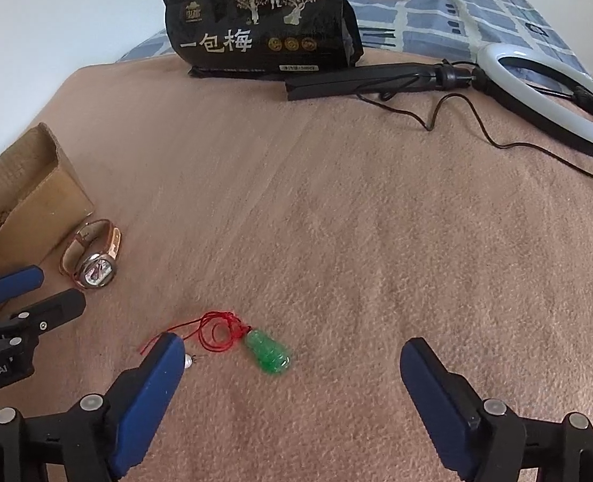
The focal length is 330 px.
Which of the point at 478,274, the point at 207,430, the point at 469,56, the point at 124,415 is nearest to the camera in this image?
the point at 124,415

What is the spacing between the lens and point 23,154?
0.974ft

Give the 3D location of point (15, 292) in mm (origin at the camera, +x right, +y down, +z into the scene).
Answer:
(-210, 37, 176)

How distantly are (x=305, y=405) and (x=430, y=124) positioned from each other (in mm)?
262

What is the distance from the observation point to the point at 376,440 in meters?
0.143

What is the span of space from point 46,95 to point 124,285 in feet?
1.825

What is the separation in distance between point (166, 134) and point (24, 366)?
276 millimetres

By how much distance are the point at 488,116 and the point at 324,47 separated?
0.604 ft

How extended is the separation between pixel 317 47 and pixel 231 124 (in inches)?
4.78

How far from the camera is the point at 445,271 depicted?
19.3 cm

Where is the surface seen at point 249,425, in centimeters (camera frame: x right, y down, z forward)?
(-2.5, 9.9, 15.5)

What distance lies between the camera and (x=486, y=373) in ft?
0.499

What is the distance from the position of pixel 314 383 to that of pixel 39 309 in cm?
16.2

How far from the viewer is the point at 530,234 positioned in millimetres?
199

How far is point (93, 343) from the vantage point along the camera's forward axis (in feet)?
0.630

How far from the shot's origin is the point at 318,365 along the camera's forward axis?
171 mm

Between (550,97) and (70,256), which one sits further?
(550,97)

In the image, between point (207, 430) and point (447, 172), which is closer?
point (207, 430)

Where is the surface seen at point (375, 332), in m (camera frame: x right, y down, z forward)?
(0.045, 0.052, 0.178)

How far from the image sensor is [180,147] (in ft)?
0.993

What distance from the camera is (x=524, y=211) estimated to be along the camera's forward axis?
210 mm

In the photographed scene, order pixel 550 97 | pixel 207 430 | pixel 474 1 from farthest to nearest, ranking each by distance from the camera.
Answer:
pixel 474 1 → pixel 550 97 → pixel 207 430

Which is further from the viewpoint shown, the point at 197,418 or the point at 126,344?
the point at 126,344
